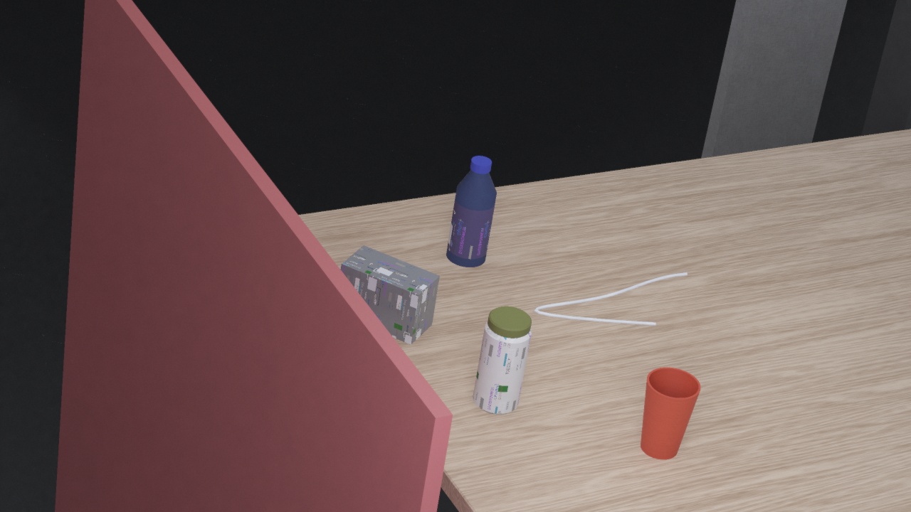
[request] depth of point (64,154)
Roughly is fine. Say it as you would aloud.
[reply] Five hundred twenty-eight centimetres.
[request] How far apart, point to point, are the jar at (502,360) and the cup at (667,410)? Roughly is fine. Say it as you would aloud.
[reply] Twenty-three centimetres.
[request] Estimate the camera's range to the jar at (502,360). Roughly is fine. Say it as you would aloud.
[reply] Three hundred thirteen centimetres.
[request] Depth of the bottle at (472,215) from the viewer? Roughly is fine. Say it as you would aloud.
[reply] Three hundred forty-four centimetres.
[request] What distance separates point (502,227) from the camera? Roughly is fine. Say it as you would aloud.
[reply] Three hundred sixty centimetres.
[request] please estimate depth for the cup at (667,410)
Roughly is fine. Say it as you would aloud.
[reply] Three hundred nine centimetres.
